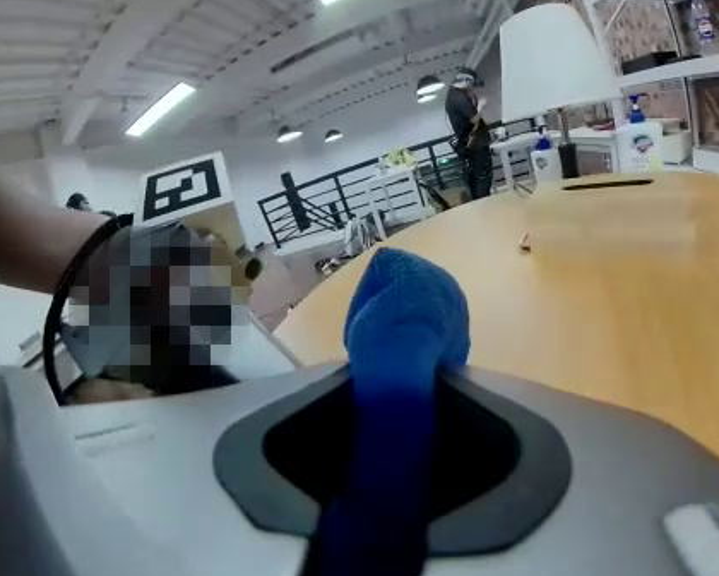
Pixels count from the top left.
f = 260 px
the cloth at 406,309 camera distance (m):
0.09
sensor-to-pixel 252,23 distance (m):
1.77
camera range to pixel 247,28 (m):
1.84
pixel 637,299/pixel 331,67 closer to camera:
pixel 637,299
viewer distance to pixel 184,74 (m):
2.22
